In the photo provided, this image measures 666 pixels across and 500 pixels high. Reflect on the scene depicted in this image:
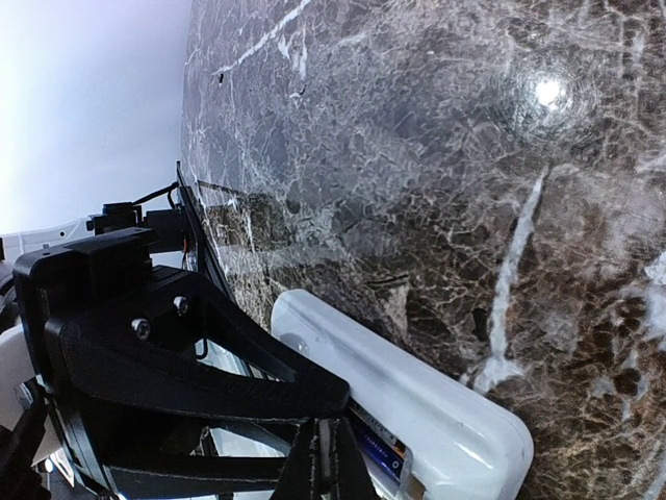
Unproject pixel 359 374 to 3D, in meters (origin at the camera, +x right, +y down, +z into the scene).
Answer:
(0.011, 0.038, 0.106)

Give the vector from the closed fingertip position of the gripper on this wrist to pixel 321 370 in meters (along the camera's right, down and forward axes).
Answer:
(-0.001, -0.013, 0.019)

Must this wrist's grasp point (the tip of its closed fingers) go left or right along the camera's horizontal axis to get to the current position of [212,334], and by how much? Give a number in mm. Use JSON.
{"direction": "left", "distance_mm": 42}

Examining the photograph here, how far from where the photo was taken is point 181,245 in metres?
0.478

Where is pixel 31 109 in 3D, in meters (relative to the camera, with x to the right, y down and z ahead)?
(-0.518, -0.250, 0.451)

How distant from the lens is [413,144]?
0.097m

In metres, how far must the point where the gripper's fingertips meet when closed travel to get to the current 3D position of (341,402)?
0.010

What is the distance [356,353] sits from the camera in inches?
4.38

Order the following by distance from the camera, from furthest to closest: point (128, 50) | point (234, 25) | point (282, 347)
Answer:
point (128, 50) → point (234, 25) → point (282, 347)

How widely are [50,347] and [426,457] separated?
112mm

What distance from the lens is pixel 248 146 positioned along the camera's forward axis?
0.754 feet

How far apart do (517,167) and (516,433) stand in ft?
0.201

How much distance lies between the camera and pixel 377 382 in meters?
0.099

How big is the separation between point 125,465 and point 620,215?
147 millimetres

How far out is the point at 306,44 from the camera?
14.5cm

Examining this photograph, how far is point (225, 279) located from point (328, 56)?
0.246m

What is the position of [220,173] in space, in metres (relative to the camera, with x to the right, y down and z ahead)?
(-0.095, -0.071, 0.313)

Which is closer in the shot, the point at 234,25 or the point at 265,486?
the point at 265,486

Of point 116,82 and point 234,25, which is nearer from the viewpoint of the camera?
point 234,25

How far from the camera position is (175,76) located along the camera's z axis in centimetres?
53.7

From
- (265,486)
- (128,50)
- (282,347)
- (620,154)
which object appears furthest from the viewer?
(128,50)

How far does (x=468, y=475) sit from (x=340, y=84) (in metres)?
0.132

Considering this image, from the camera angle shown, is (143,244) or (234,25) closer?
(143,244)

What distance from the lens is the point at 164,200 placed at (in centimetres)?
51.5

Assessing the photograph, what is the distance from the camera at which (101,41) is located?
0.452 m

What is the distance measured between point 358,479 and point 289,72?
172 millimetres

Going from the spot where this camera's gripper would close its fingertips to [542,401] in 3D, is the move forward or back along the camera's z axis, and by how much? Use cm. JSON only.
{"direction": "back", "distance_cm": 2.7}
